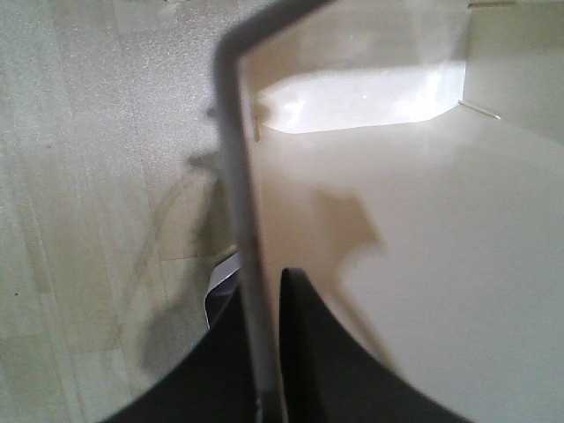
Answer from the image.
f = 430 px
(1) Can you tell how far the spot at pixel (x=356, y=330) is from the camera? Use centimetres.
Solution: 23.1
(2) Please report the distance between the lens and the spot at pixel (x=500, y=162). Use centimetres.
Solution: 39.5
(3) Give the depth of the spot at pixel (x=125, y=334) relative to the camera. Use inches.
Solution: 32.4
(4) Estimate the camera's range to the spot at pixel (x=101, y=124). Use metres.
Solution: 0.722
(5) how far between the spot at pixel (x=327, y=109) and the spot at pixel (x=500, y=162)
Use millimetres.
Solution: 225
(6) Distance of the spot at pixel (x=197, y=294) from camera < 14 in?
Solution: Nope.
